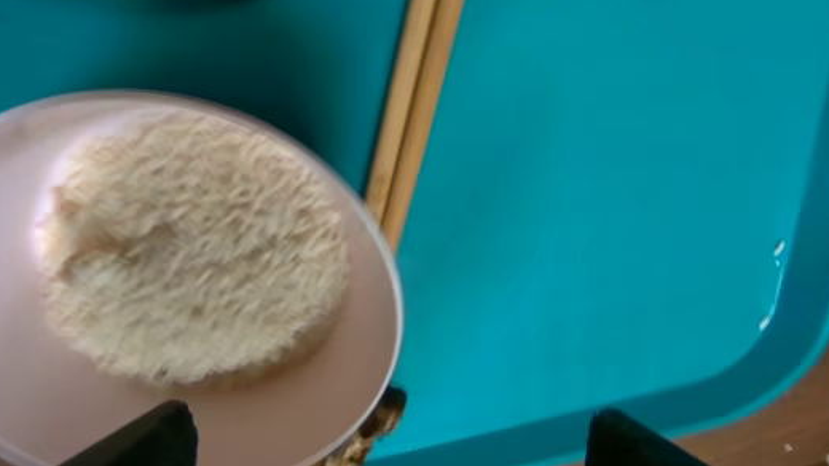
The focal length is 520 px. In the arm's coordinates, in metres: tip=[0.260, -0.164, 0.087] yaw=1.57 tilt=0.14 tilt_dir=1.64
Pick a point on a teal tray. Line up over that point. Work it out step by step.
Teal tray: pixel (670, 109)
Where the gripper would land: (360, 270)
Offset right in the picture ≈ 0.107 m
Offset up in the picture ≈ 0.040 m
Picture right, in the arm's axes = (cos(yaw), sin(yaw)) = (cos(1.57), sin(1.57)) = (0.001, 1.000)
Picture up, in the arm's axes = (-sin(yaw), cos(yaw)) = (-1.000, 0.001)
Move = offset right * picture right + offset up * picture up = 0.107 * (0.001, 1.000) + 0.040 * (-1.000, 0.001) = (-0.040, 0.107) m
Target = tip + move = (0.260, -0.164) + (-0.040, 0.107) = (0.220, -0.057) m
Distance to move = sqrt((-0.040)^2 + 0.107^2) = 0.114 m
Lined up to begin with (within 0.02 m)? 0.114 >= 0.02, so no
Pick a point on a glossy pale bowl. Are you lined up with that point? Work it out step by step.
Glossy pale bowl: pixel (26, 396)
Where the gripper would land: (360, 270)
Offset right in the picture ≈ -0.098 m
Offset up in the picture ≈ -0.033 m
Picture right, in the arm's axes = (cos(yaw), sin(yaw)) = (cos(1.57), sin(1.57)) = (0.001, 1.000)
Picture up, in the arm's axes = (-sin(yaw), cos(yaw)) = (-1.000, 0.001)
Move = offset right * picture right + offset up * picture up = -0.098 * (0.001, 1.000) + (-0.033) * (-1.000, 0.001) = (0.033, -0.098) m
Target = tip + move = (0.260, -0.164) + (0.033, -0.098) = (0.293, -0.262) m
Distance to move = sqrt(0.033^2 + (-0.098)^2) = 0.103 m
Lined up (within 0.02 m)? 0.103 >= 0.02, so no
